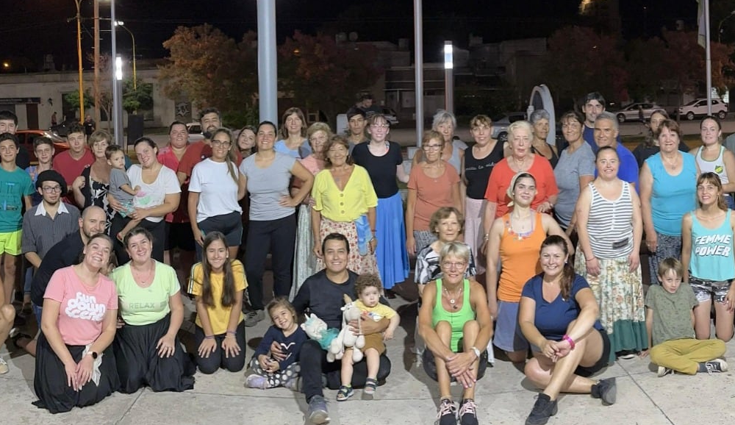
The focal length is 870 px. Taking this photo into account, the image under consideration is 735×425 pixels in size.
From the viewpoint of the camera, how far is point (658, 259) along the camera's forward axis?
6.41m

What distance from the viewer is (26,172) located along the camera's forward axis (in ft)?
24.3

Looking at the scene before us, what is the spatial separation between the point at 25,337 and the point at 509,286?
351 centimetres

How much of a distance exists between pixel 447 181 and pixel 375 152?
701mm

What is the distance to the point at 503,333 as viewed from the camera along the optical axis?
5827 millimetres

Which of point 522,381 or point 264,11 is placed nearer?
point 522,381

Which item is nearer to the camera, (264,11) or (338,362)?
(338,362)

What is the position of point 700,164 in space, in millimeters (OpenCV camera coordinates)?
(2636, -380, 6776)

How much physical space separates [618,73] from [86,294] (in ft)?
155

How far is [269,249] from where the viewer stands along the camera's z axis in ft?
24.0

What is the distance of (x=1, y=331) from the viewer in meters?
6.21

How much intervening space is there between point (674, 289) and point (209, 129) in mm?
4172

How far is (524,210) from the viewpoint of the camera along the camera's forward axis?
18.9ft

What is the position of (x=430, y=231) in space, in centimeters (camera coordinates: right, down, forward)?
(48, 15, 662)

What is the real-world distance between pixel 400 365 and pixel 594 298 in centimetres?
144

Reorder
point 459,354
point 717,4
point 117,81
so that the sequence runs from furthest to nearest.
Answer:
point 717,4
point 117,81
point 459,354

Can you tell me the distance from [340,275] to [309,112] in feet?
145

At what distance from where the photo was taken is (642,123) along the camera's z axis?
4750cm

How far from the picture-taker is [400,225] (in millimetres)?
7283

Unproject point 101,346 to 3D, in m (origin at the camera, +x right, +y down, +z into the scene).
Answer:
(-1.61, 0.81, 5.44)

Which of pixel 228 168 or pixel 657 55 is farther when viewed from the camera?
pixel 657 55

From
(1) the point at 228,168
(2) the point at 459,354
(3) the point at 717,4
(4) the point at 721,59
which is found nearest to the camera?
(2) the point at 459,354

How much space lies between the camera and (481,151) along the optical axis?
7.05 meters
